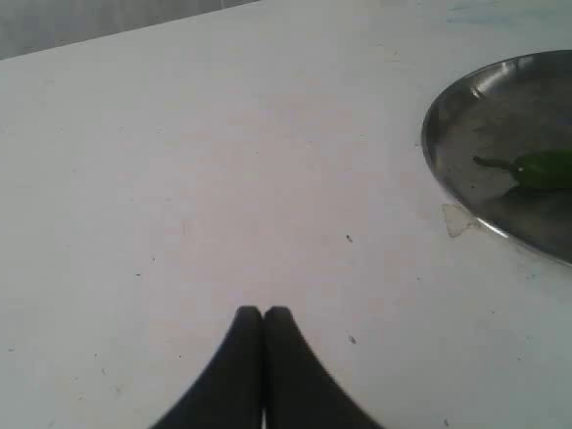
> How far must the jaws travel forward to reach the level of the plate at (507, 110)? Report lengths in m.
0.281 m.
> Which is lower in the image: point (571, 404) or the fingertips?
Point (571, 404) is lower in the image.
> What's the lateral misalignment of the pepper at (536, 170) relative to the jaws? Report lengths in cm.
Something like 17.2 cm to the right.
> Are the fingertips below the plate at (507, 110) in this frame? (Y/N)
Y.
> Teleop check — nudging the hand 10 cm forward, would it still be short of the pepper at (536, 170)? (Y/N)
Y.
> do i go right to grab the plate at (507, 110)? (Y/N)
Y.
